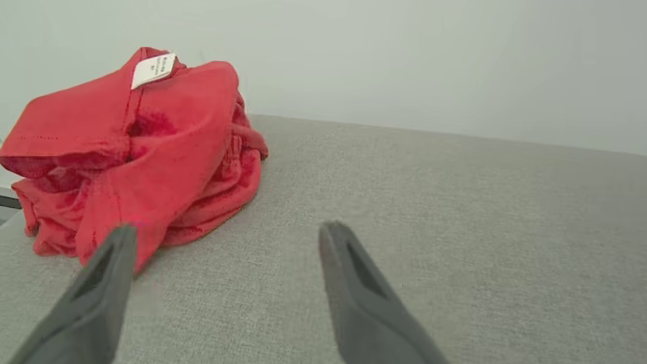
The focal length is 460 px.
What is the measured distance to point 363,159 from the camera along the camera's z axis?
434 millimetres

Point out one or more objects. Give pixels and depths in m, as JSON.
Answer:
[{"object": "garment", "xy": [133, 152], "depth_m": 0.289}]

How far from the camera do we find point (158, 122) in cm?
30.2

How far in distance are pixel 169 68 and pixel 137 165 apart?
0.077 metres

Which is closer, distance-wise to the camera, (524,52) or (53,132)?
(53,132)

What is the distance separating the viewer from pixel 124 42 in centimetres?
70.6

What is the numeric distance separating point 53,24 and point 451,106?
0.647 m

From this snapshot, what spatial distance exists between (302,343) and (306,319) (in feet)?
0.055

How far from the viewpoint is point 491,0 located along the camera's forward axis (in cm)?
63.4

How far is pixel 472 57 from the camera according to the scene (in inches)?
26.12

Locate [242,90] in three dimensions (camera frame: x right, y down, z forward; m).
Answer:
(-0.128, -0.145, 0.720)

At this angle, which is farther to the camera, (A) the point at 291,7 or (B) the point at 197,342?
(A) the point at 291,7

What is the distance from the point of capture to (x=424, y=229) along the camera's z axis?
1.092 feet

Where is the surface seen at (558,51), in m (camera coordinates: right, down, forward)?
(0.290, -0.161, 0.649)

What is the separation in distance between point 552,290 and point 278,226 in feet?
0.562

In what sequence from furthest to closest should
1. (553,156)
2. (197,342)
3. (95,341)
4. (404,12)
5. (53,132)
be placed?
(404,12)
(553,156)
(53,132)
(197,342)
(95,341)

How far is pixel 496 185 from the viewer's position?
1.310 ft

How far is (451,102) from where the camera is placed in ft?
2.270
